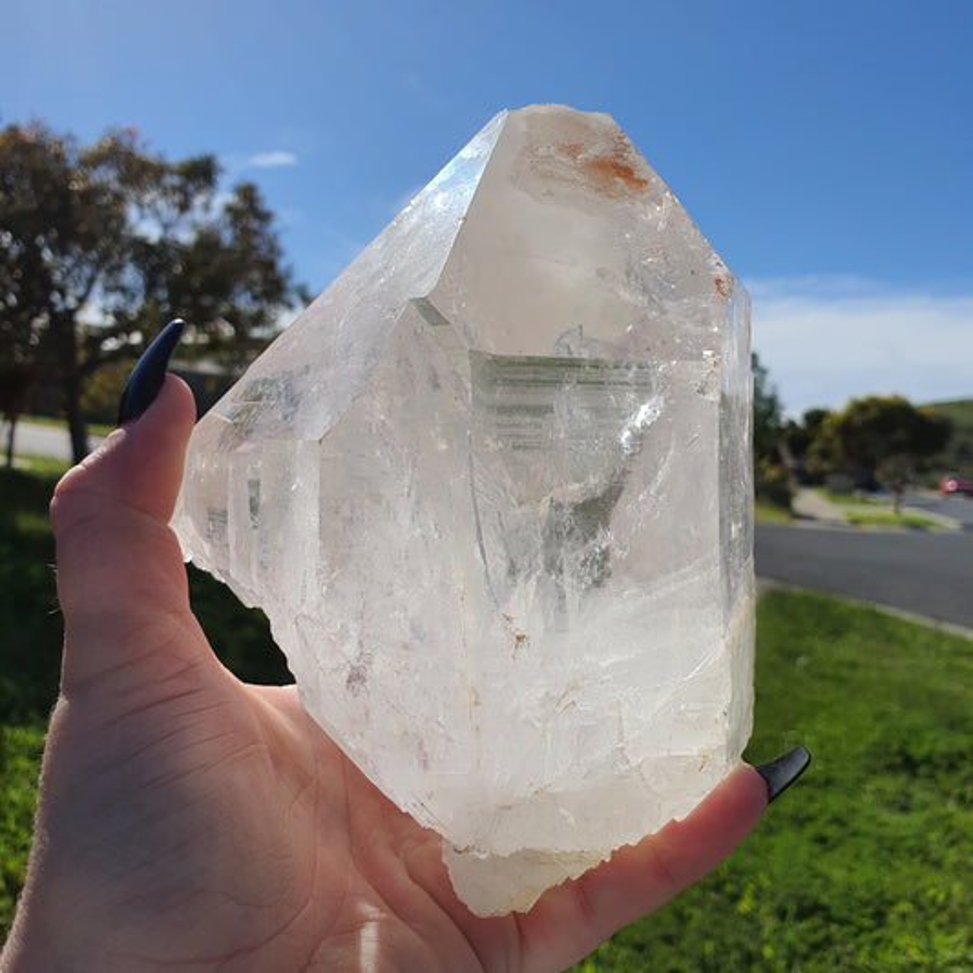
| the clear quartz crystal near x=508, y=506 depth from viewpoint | 9 in |
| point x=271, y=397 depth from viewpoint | 10 in |
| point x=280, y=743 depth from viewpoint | 10 in |
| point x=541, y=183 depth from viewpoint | 9 in |
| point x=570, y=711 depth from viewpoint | 9 in |
